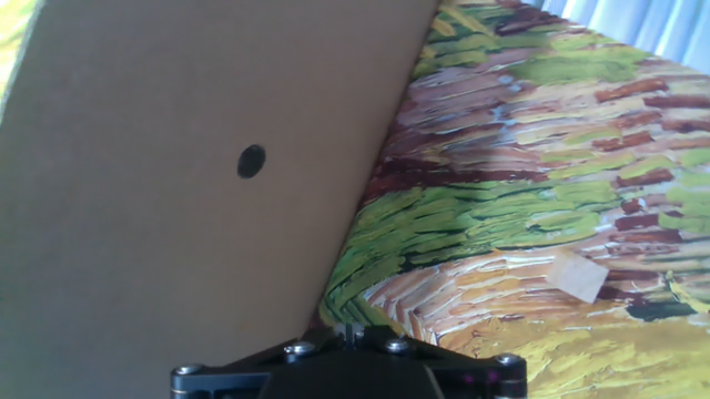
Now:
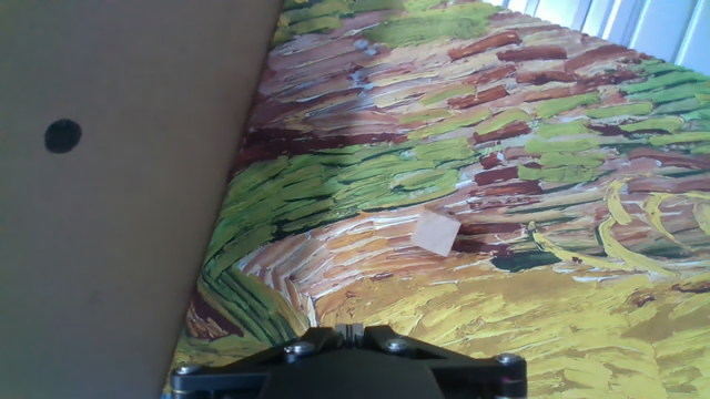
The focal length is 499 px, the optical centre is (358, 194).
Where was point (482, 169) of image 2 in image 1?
[622, 214]
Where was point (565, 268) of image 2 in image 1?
[700, 321]
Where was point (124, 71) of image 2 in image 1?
[307, 98]
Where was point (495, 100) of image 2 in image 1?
[639, 145]
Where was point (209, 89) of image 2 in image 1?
[361, 117]
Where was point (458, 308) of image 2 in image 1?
[588, 355]
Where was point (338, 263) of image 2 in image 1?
[466, 300]
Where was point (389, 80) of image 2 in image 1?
[533, 117]
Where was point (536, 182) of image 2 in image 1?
[676, 231]
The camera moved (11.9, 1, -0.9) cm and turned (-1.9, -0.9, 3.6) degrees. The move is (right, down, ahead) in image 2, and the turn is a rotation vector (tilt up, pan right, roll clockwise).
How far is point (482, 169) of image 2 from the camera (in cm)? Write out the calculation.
In image 1: (622, 214)
Lens distortion: small
Corrected for the turn = (622, 214) rotated by (1.9, 0.9, -3.6) degrees = (632, 181)
Shift in x = 632 - 482 = 150 px
Pixels from centre = 632 - 358 = 274 px
Depth = (focal length · move right - pixels from centre · move ahead) / shift = (499 · 11.9 - 274 · (-0.9)) / 150 = (5938.1 - (-246.6)) / 150 = 6184.7 / 150 = 41.2 cm
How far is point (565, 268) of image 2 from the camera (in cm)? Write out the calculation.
In image 1: (700, 321)
Lens distortion: small
Corrected for the turn = (700, 321) rotated by (1.9, 0.9, -3.6) degrees = (716, 283)
Shift in x = 716 - 565 = 151 px
Pixels from centre = 716 - 358 = 358 px
Depth = (focal length · move right - pixels from centre · move ahead) / shift = (499 · 11.9 - 358 · (-0.9)) / 151 = (5938.1 - (-322.2)) / 151 = 6260.3 / 151 = 41.5 cm
